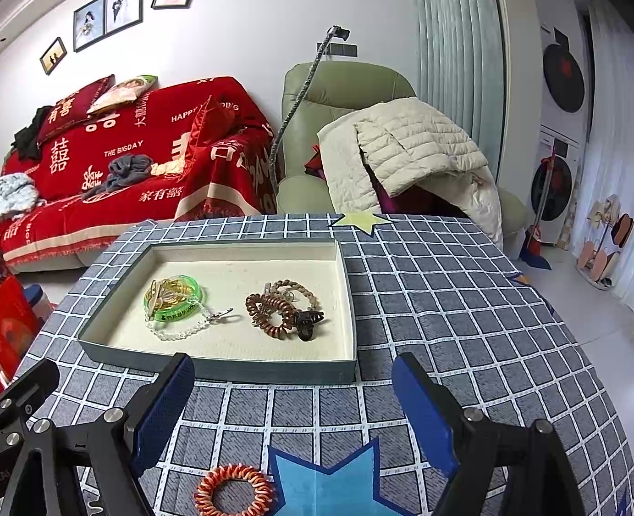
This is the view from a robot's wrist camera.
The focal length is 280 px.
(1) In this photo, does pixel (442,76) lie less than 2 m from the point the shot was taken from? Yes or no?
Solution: yes
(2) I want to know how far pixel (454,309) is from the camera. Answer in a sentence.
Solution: Measured from the camera, pixel (454,309) is 0.32 m away.
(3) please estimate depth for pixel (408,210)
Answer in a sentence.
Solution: Relative to the camera, pixel (408,210) sits at a depth of 0.74 m.
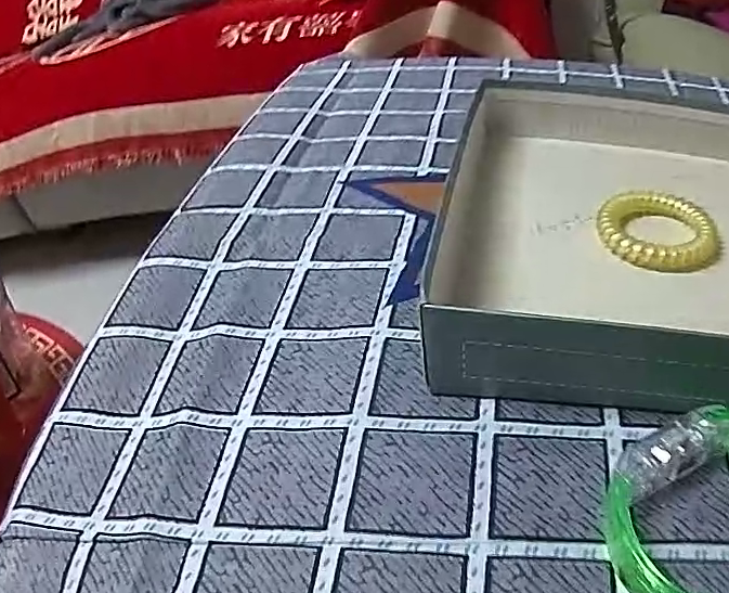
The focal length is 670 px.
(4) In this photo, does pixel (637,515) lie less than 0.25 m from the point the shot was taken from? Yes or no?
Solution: yes
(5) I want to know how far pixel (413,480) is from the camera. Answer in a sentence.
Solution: Measured from the camera, pixel (413,480) is 0.18 m away.
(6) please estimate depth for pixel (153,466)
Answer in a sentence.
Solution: Relative to the camera, pixel (153,466) sits at a depth of 0.20 m.
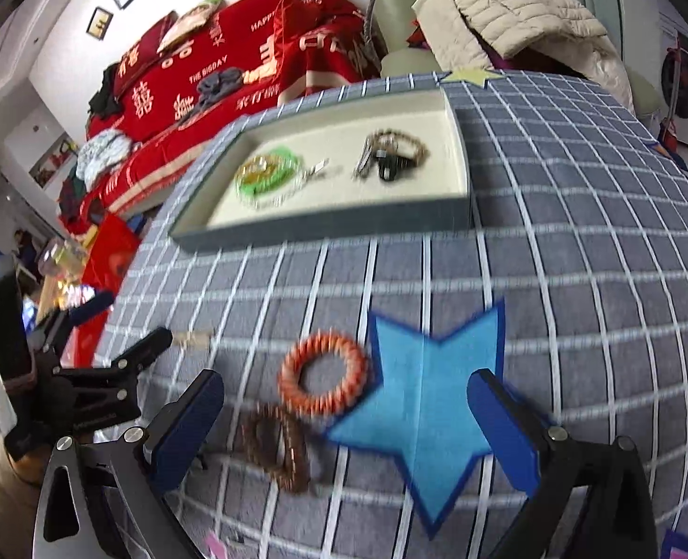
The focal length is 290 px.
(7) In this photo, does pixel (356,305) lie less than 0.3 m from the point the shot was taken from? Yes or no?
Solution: yes
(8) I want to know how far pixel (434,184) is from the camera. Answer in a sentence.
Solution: Measured from the camera, pixel (434,184) is 0.23 m away.
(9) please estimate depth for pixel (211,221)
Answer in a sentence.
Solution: Relative to the camera, pixel (211,221) sits at a depth of 0.31 m.
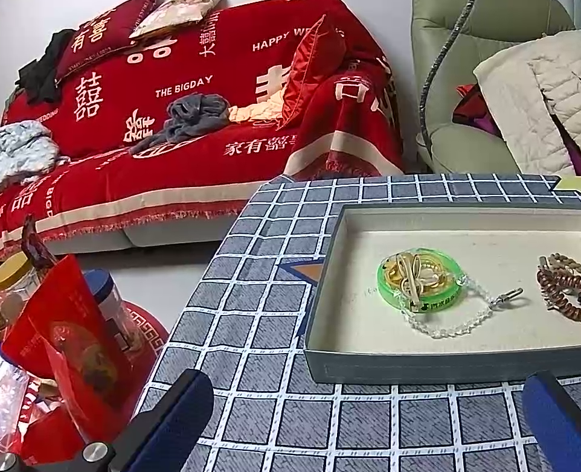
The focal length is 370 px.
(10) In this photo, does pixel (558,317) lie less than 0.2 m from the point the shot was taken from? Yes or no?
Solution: no
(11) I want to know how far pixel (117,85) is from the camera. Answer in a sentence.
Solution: Measured from the camera, pixel (117,85) is 1.69 m away.
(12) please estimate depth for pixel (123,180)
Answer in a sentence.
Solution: Relative to the camera, pixel (123,180) sits at a depth of 1.26 m.
